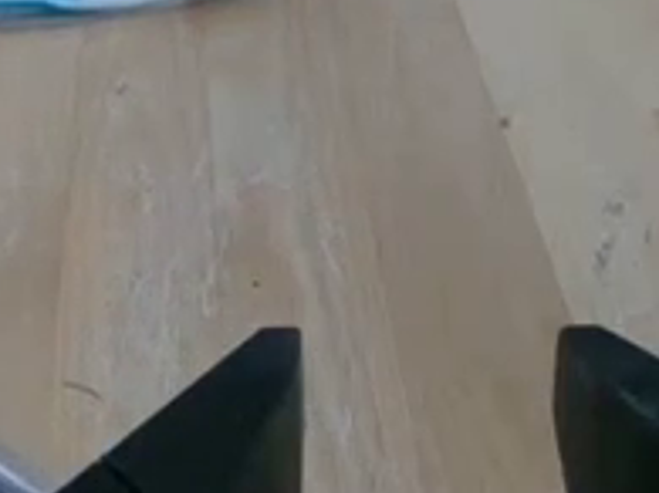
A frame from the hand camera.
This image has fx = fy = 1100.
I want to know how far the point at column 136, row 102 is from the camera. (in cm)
It's about 38.0 cm away.
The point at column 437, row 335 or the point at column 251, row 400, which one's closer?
The point at column 251, row 400, I think.
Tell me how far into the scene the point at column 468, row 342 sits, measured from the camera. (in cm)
It's roughly 29.1 cm from the lens.
